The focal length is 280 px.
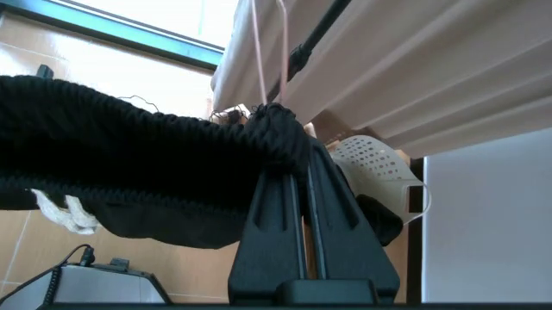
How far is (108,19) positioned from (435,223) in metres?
1.75

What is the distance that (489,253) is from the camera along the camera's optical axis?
3.708 ft

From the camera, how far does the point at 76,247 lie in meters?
0.98

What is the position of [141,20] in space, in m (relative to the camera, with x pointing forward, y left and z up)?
(1.159, 0.564, 0.574)

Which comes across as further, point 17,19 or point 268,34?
point 17,19

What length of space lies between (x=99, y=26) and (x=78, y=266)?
91.9 cm

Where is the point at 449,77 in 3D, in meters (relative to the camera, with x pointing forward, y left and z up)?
(0.681, -0.432, 0.193)

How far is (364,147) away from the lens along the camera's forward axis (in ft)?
3.80

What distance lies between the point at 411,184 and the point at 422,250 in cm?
53.2

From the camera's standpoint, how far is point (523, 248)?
1.04 meters

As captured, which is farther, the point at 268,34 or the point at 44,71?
the point at 44,71

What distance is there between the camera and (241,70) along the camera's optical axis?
2.911 ft

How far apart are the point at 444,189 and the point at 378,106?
0.75 m

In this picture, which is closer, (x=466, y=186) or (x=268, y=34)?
(x=268, y=34)

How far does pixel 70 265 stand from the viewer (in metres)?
0.77

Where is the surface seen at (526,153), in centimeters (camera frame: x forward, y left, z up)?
(109.3, -100.0, 1.0)

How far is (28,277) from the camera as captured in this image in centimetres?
91.5

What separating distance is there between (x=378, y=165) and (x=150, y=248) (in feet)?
3.20

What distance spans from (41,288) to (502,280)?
155.0 centimetres

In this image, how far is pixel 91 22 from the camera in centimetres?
110.6

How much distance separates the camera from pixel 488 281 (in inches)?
43.68
